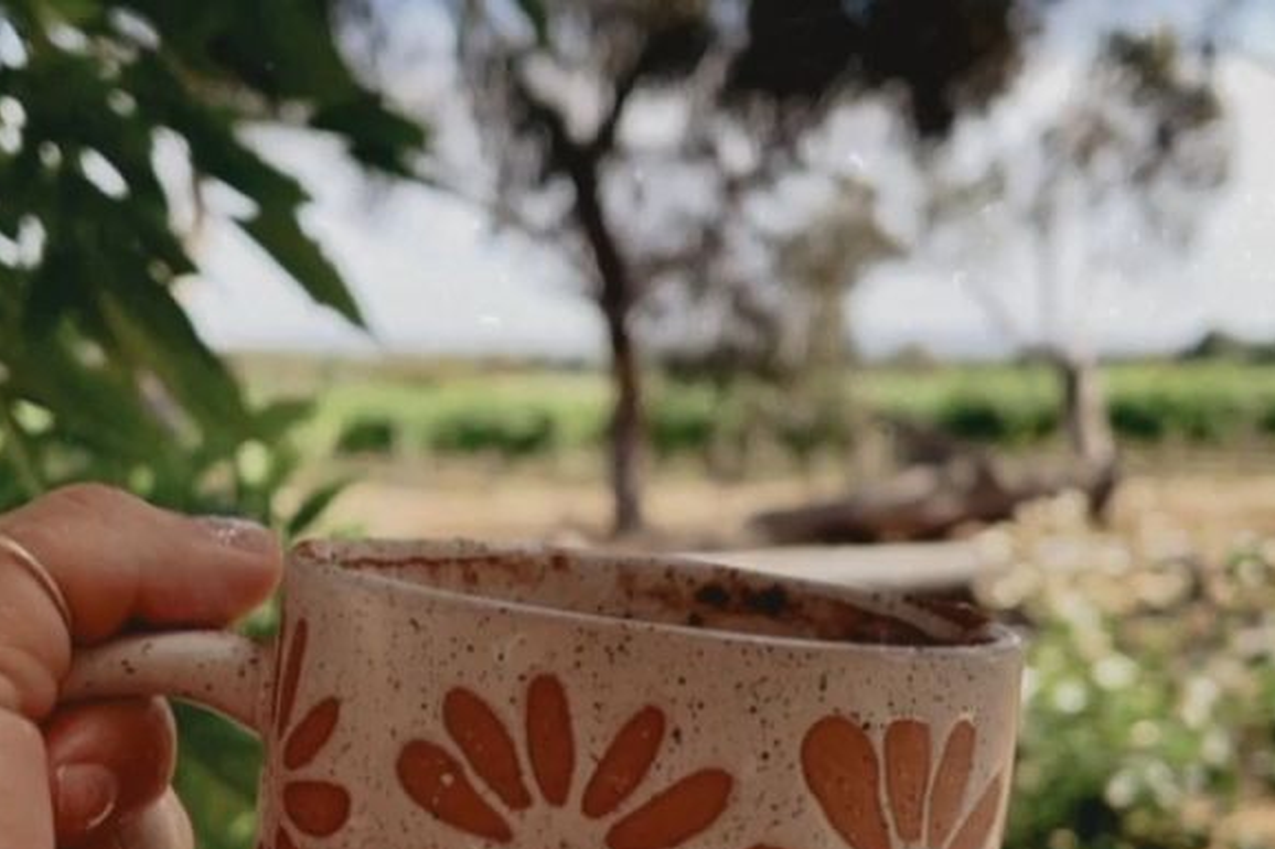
Question: How far does the mug rim extend at its longest (centimeters)?
Answer: Approximately 8.1 cm.

